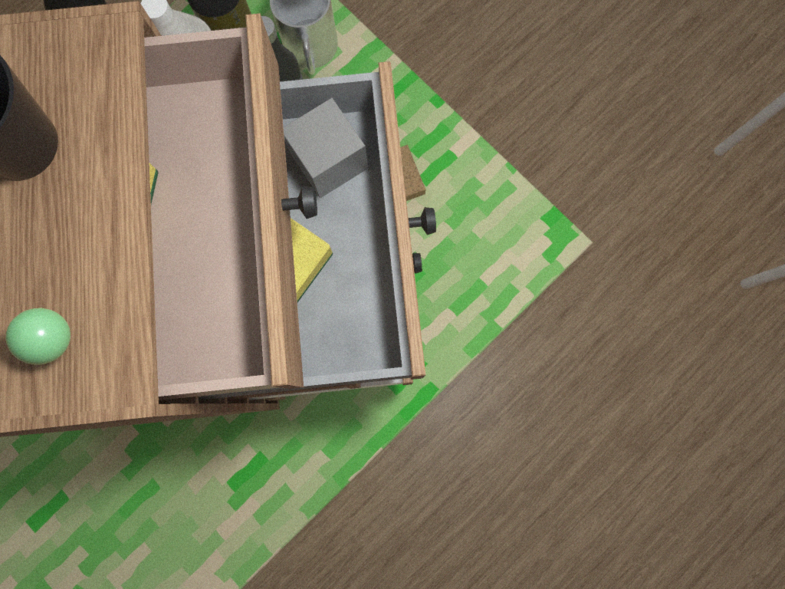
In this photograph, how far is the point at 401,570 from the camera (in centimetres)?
157.3

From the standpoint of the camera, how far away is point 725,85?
70.31 inches

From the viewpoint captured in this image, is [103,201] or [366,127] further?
[366,127]

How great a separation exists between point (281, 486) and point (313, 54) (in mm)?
655

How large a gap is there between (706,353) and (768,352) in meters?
0.16

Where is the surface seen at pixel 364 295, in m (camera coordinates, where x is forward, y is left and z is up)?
(0.652, 0.029, -0.001)

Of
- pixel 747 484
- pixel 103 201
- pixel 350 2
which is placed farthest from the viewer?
pixel 350 2

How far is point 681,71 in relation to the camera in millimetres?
1794

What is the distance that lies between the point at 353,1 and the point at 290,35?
1033 mm

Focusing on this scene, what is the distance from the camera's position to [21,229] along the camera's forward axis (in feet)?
1.56

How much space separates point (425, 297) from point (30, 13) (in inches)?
23.81

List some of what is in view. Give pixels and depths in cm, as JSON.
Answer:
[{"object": "mug", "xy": [307, 35], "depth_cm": 91.8}, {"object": "ball", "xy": [37, 336], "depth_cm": 42.4}]

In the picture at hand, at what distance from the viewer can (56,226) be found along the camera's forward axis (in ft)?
1.56

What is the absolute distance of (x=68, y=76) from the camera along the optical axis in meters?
0.50

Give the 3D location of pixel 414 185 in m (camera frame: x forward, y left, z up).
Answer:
(0.954, -0.033, 0.166)

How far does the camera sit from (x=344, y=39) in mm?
1022

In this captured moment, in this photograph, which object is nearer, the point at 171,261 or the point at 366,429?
the point at 171,261

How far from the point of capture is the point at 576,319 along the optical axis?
5.500ft
